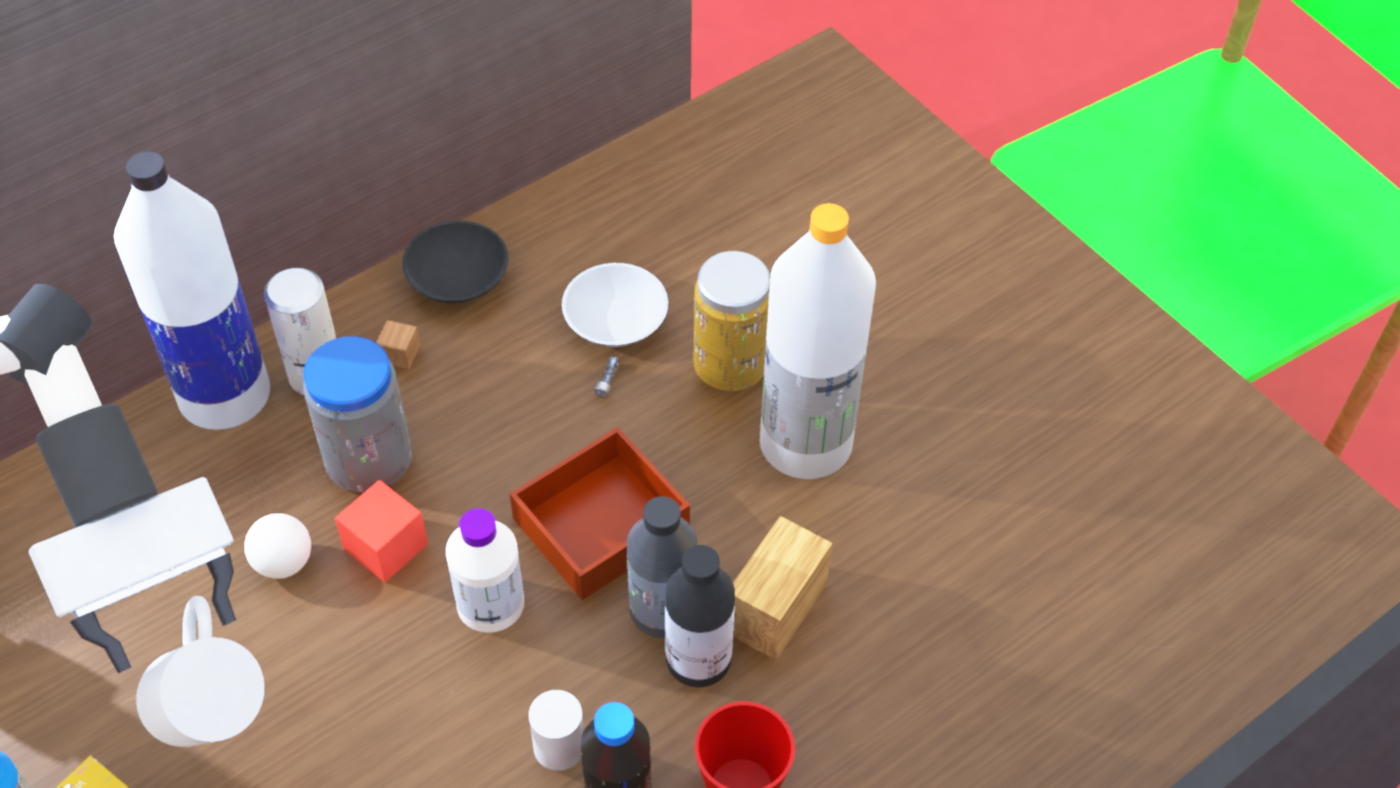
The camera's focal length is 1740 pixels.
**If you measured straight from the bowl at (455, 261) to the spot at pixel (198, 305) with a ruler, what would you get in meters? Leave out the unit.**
0.33

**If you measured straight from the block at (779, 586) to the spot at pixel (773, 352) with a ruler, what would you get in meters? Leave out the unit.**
0.20

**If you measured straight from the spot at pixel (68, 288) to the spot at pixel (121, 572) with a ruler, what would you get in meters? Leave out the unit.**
0.71

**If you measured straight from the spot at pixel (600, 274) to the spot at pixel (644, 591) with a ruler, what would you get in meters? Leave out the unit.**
0.40

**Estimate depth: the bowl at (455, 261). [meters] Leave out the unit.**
1.77

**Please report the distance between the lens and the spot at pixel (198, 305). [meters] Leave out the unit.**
1.51

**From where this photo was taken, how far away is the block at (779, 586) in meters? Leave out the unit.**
1.47

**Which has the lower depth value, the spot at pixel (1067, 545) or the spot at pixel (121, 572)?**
spot at pixel (121, 572)

